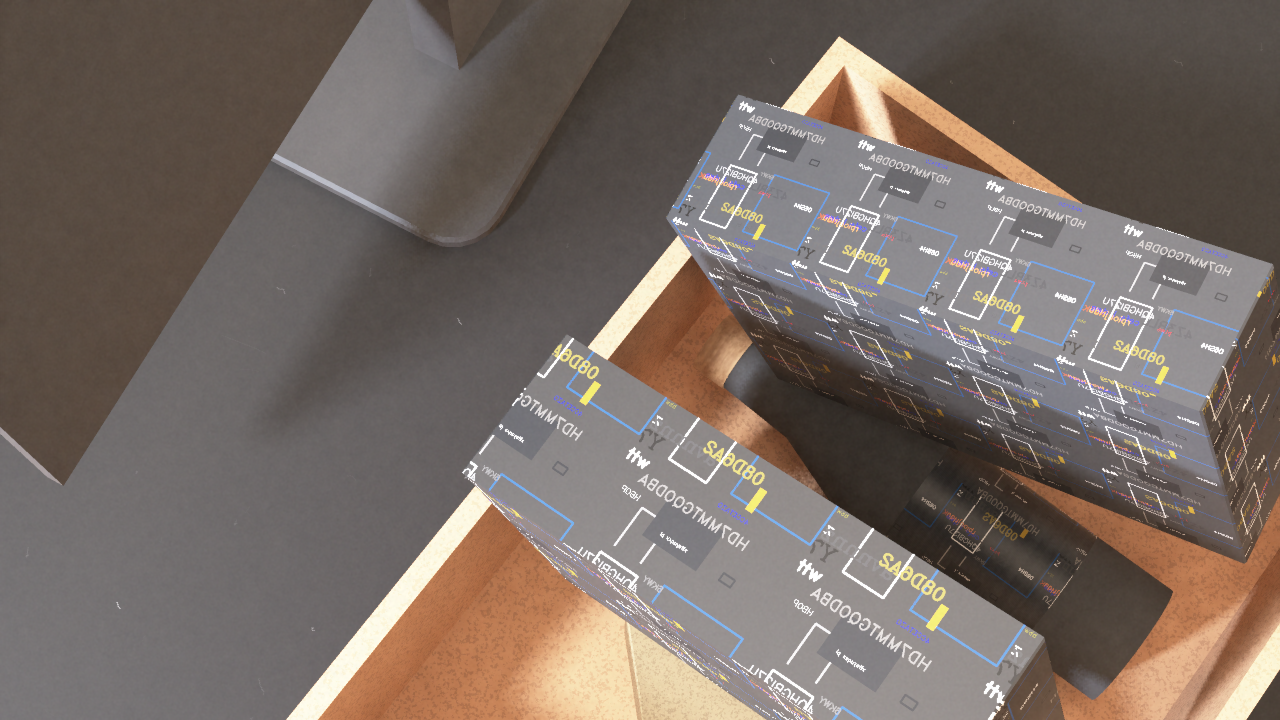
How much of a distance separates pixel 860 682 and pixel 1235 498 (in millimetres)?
171

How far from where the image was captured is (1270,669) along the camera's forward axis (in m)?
0.81

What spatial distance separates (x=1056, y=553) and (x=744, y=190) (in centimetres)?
22.5

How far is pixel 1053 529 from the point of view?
890 mm

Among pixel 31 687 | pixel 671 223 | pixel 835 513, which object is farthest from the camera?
pixel 31 687

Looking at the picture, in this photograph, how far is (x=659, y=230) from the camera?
0.99 meters

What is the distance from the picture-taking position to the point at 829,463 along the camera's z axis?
908 millimetres

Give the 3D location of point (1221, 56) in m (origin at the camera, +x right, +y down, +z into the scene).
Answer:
(0.291, -0.152, 1.024)

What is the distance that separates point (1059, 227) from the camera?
734mm

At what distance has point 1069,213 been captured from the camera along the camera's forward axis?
73.5 centimetres

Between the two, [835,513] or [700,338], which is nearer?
[835,513]

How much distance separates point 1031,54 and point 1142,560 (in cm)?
26.0

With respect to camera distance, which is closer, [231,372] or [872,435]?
[872,435]

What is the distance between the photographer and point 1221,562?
94.5 centimetres

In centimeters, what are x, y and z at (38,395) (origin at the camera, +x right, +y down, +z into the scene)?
(-23.0, 1.4, 78.3)

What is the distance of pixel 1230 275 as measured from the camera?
702mm

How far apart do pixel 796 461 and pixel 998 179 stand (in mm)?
241
